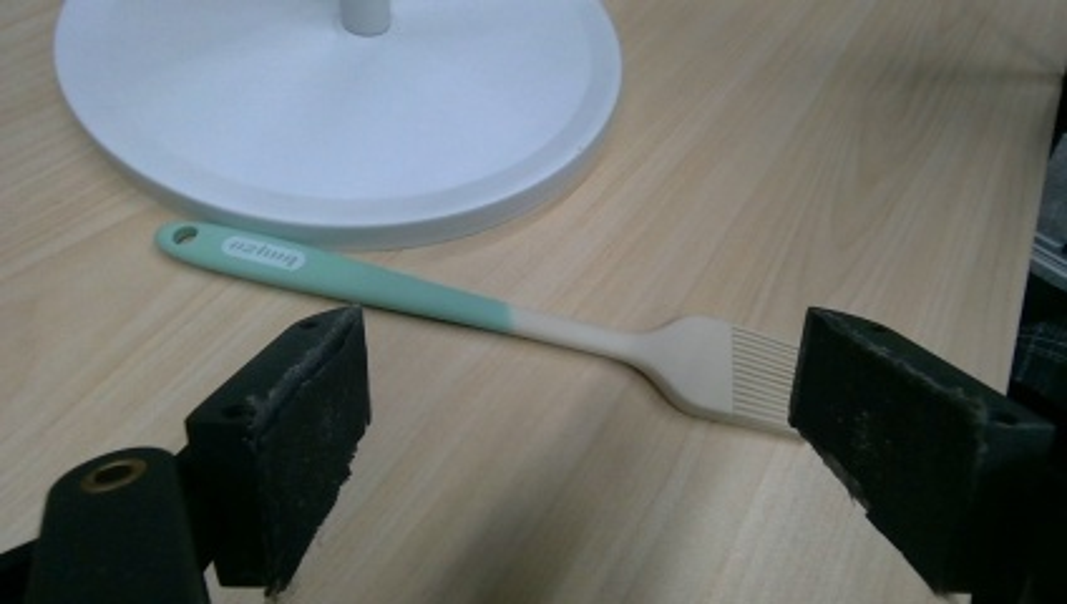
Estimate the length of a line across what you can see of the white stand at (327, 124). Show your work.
Real span ≈ 17.4 cm
Edges: (84, 124), (605, 124)
Span in pixels = 605 - 84 = 521 px
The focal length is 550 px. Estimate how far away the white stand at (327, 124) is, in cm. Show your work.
Distance from the camera = focal length × real span / span in pixels = 550 × 17.4 / 521 = 18.4 cm
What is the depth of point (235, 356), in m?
0.151
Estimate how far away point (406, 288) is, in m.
0.163
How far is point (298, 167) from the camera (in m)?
0.176
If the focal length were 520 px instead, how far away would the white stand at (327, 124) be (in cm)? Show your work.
Distance from the camera = focal length × real span / span in pixels = 520 × 17.4 / 521 = 17.4 cm
